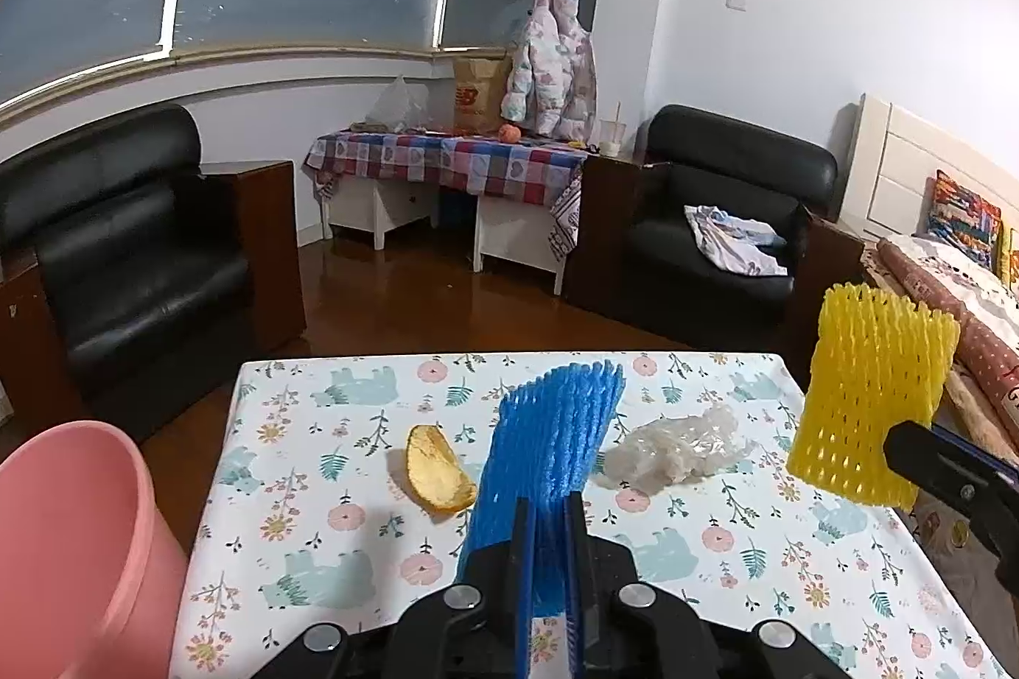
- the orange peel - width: 3.8 cm
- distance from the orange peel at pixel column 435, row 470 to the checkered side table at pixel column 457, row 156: 154.2 cm
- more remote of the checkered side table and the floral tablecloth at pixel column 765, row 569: the checkered side table
